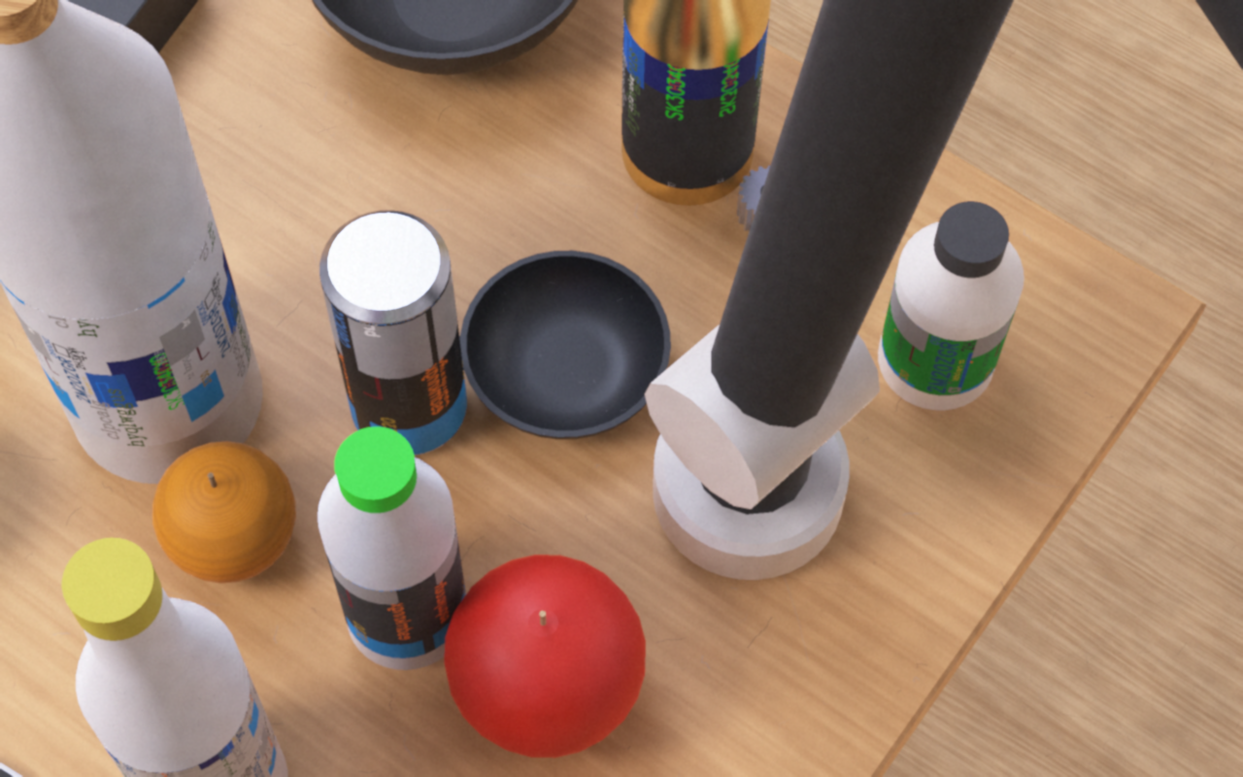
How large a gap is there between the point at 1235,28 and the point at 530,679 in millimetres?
472

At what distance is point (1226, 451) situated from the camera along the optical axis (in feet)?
6.073

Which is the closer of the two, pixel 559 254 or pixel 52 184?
pixel 52 184

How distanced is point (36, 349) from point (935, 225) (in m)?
0.383

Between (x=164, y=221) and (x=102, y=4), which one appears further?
(x=102, y=4)

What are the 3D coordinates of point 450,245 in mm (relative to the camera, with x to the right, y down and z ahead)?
(-82, -68, 1050)

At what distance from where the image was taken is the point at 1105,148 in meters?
1.986

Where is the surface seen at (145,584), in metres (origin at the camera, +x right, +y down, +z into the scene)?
(-0.156, 0.064, 0.724)

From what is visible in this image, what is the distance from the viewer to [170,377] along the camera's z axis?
911mm

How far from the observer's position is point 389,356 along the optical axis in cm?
90.9

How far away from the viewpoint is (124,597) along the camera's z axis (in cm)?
72.2

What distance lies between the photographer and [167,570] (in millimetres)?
975

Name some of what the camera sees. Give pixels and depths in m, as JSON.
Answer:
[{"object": "bottle", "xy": [951, 308], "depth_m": 0.938}]

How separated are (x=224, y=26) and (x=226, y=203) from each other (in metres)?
0.104

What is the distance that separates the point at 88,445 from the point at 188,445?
0.049 m

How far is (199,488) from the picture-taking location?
0.931 m

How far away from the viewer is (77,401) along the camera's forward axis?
93.1 centimetres

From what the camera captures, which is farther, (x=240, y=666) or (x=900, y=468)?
(x=900, y=468)
